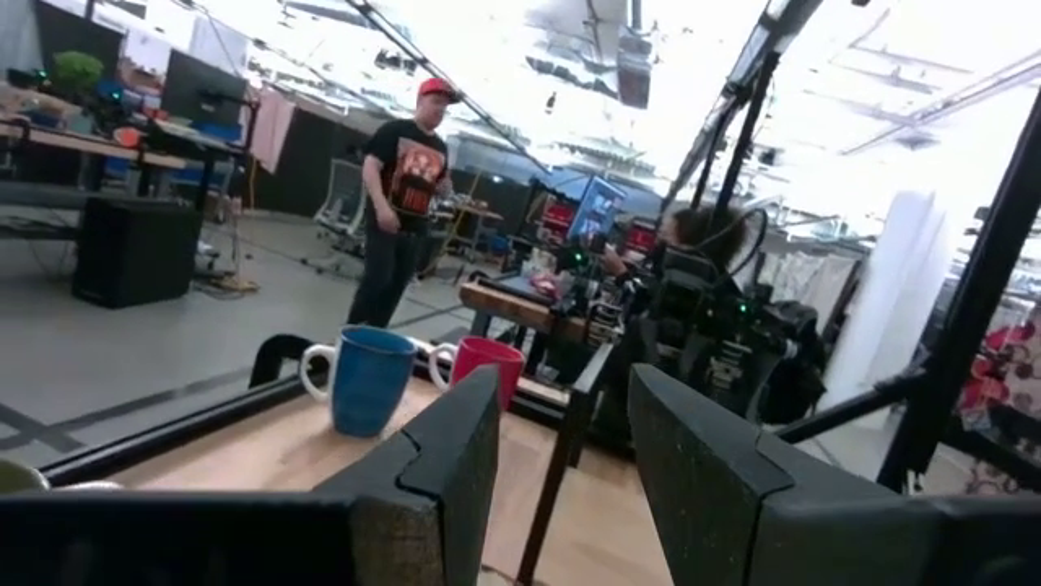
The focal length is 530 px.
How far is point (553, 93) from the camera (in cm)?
489.9
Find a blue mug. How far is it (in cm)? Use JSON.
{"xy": [370, 358], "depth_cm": 54.1}
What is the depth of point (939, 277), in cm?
454.1
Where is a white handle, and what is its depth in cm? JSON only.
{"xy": [322, 350], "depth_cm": 56.2}
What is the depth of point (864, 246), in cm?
477.5
